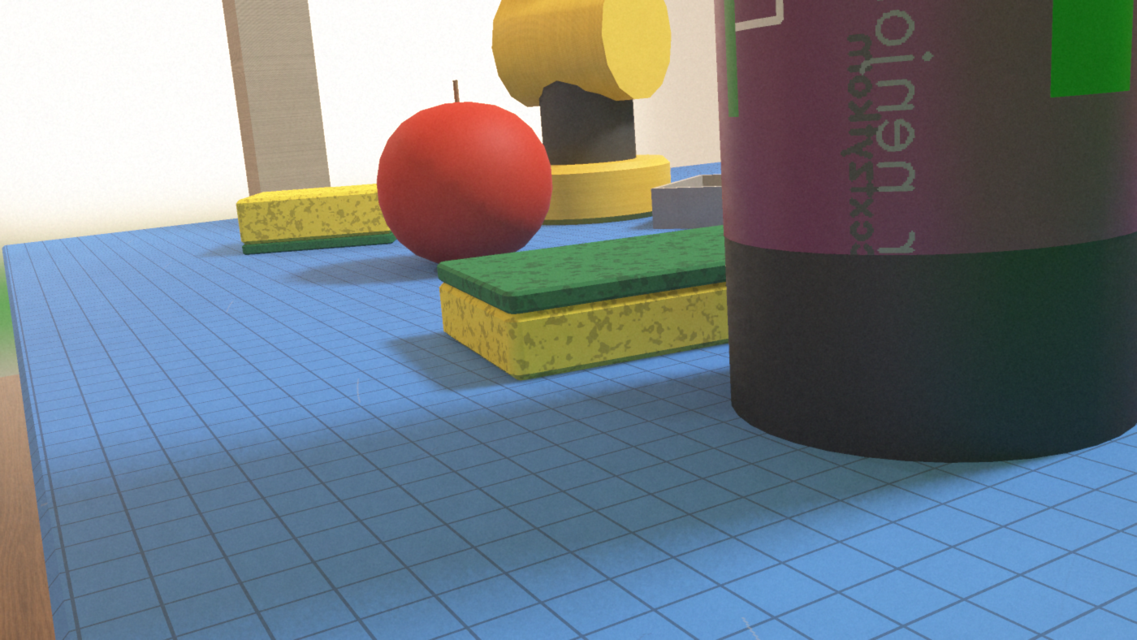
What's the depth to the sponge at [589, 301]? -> 272 millimeters
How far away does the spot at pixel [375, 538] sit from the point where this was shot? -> 176 millimeters
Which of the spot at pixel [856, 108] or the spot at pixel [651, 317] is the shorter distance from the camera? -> the spot at pixel [856, 108]
